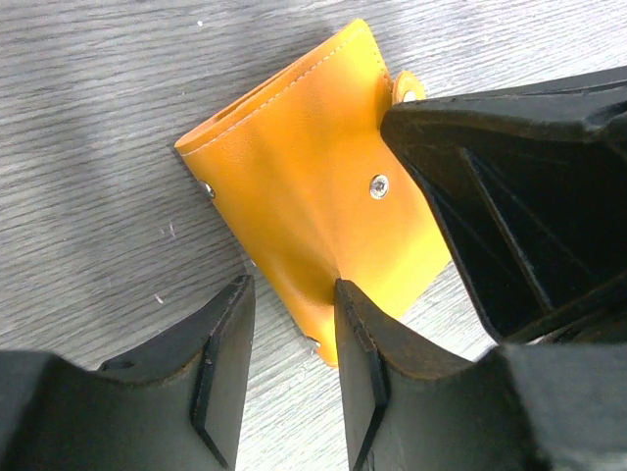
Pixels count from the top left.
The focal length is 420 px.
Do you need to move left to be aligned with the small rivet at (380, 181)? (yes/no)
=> No
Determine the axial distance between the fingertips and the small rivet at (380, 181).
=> 0.032 metres
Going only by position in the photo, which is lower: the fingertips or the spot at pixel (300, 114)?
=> The fingertips
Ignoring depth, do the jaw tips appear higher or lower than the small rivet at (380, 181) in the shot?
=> Lower
